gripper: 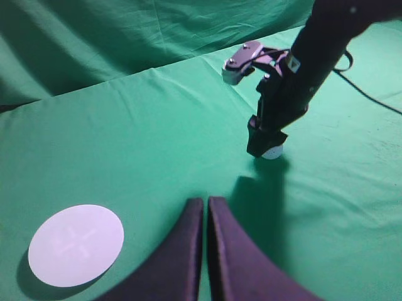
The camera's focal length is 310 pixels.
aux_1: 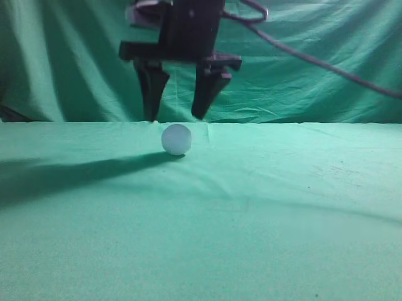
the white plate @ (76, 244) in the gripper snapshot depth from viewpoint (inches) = 16.0
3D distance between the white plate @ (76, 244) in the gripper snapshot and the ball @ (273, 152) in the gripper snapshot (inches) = 12.1
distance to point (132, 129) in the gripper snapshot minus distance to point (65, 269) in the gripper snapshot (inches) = 8.0
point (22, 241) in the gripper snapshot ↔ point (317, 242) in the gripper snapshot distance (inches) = 15.3
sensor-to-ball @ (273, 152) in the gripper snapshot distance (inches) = 18.9
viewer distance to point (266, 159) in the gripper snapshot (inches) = 19.7
